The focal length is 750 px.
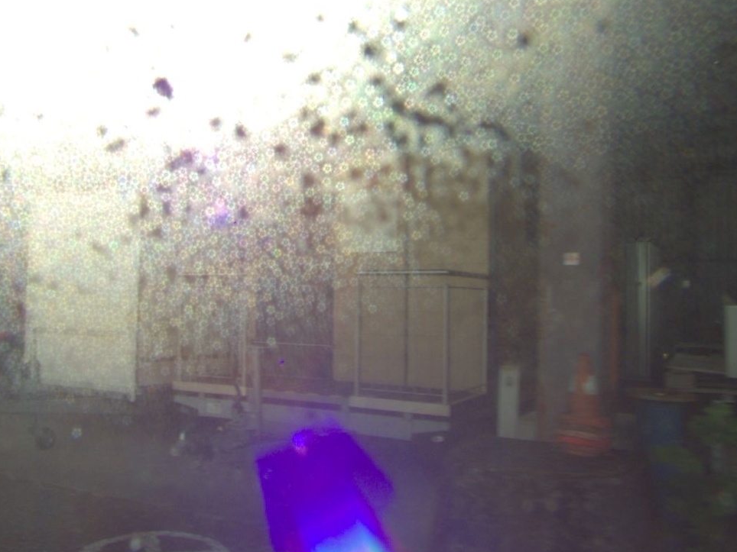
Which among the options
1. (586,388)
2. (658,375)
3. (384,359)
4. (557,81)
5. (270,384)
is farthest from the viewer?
(658,375)

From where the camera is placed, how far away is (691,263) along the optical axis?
56.4 ft

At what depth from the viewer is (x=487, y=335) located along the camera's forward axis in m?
6.19

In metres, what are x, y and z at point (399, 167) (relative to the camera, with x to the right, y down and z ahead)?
(0.25, -0.91, 6.66)

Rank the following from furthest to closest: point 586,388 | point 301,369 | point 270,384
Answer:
point 301,369 → point 270,384 → point 586,388

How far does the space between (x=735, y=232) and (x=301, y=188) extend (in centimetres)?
1278

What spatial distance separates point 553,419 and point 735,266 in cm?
1007

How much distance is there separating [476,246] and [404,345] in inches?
44.3

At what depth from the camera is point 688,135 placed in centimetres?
1362

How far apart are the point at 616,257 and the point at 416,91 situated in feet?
8.69

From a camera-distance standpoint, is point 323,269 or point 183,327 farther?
point 323,269

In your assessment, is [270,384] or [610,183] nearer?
[610,183]

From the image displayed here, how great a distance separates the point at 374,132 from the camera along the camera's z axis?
6783 millimetres

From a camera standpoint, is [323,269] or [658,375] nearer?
[323,269]

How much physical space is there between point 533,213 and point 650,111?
290 inches

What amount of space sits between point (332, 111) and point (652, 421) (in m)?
5.67

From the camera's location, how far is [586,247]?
4058 millimetres

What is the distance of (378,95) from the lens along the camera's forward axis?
21.0 ft

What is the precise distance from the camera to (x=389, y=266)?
667 cm

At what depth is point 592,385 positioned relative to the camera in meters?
3.66

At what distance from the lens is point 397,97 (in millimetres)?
6321

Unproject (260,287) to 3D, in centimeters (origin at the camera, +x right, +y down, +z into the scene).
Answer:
(-105, 11, 717)

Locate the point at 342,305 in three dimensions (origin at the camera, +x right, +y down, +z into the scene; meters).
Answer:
(-0.25, 0.26, 6.84)
